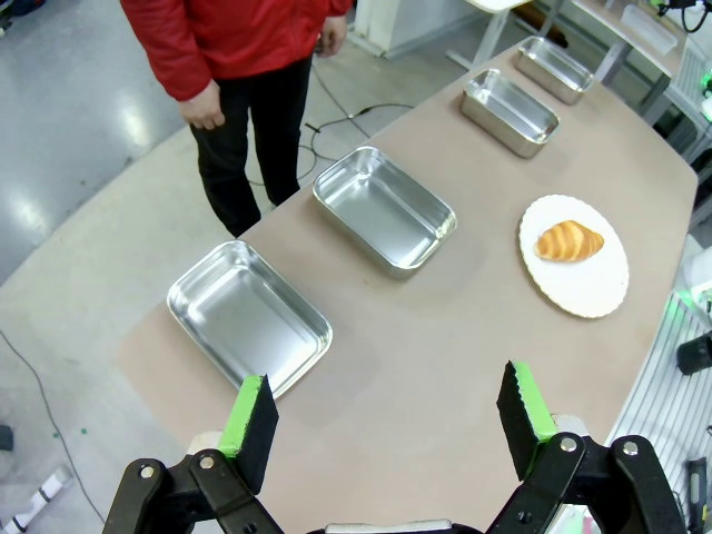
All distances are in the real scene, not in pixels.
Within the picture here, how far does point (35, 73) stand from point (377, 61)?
233.1cm

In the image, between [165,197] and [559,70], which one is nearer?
[559,70]

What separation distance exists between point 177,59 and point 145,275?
106.6cm

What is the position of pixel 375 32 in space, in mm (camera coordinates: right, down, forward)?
(106, -1369, 2020)

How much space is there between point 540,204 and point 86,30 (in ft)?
10.33

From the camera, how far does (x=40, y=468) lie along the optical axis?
1059 mm

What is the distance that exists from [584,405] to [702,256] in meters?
0.64

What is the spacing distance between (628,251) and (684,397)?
1.354ft

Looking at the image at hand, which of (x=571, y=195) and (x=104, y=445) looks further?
(x=104, y=445)

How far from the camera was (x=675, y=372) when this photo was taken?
0.70 m

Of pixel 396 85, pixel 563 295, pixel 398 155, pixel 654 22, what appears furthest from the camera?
pixel 396 85

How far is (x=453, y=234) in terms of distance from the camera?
1.958 ft

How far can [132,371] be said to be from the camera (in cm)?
45.3

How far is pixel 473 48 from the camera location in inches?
89.05

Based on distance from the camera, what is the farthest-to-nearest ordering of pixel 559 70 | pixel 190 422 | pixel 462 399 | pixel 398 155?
pixel 559 70
pixel 398 155
pixel 462 399
pixel 190 422

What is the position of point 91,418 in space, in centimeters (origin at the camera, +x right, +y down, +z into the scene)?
(-97.1, 53.3, 118.7)

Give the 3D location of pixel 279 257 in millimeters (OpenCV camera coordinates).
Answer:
(-105, -21, 544)

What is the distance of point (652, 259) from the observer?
0.63 m

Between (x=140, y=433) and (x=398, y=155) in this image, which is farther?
(x=140, y=433)

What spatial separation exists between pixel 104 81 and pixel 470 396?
2477 mm

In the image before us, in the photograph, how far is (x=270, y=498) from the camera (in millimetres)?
417

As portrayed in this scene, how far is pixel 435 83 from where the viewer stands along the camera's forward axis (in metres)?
2.05

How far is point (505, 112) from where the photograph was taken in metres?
0.73
